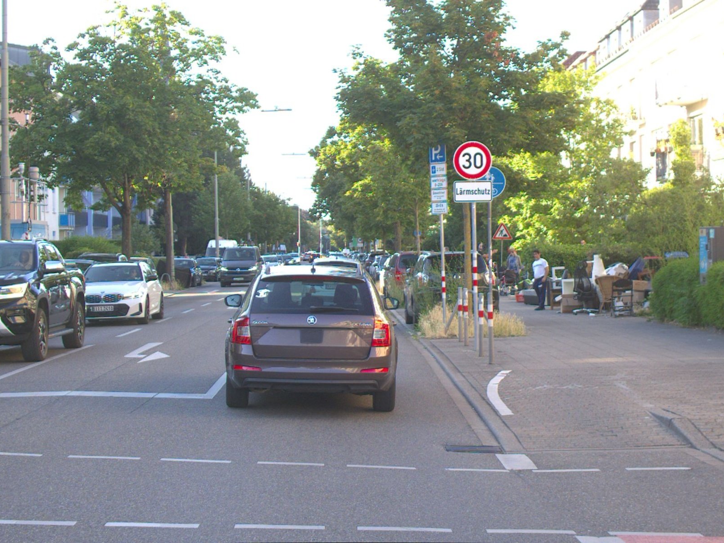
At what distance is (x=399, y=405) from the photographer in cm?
1525

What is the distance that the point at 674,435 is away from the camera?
13.9 meters

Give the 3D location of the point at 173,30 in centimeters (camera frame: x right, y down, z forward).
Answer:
(-670, -850, 5498)

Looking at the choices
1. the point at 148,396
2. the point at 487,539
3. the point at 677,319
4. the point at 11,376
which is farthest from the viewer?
the point at 677,319

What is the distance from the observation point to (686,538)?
28.9 ft

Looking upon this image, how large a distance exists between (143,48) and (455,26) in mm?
26331

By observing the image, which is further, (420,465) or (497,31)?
(497,31)

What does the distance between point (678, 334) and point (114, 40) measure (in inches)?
1232

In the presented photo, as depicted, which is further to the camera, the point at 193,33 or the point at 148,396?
the point at 193,33

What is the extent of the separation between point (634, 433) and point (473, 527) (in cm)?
549

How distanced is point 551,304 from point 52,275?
1929cm

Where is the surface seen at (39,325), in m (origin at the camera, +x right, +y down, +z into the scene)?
(-4.60, 0.77, 22.07)

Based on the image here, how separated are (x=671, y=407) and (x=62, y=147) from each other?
40212 millimetres

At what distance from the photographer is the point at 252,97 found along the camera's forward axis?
56906 millimetres

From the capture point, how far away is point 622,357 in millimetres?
22224

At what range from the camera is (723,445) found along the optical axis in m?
13.2

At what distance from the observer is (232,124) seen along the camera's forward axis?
55875 mm

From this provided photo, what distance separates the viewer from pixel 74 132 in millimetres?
53625

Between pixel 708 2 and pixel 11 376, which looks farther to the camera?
pixel 708 2

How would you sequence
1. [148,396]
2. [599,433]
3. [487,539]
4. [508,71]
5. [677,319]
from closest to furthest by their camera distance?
[487,539]
[599,433]
[148,396]
[508,71]
[677,319]

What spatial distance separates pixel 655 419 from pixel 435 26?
1529 centimetres

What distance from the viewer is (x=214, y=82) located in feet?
189

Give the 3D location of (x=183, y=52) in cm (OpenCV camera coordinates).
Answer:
(-660, -805, 5732)
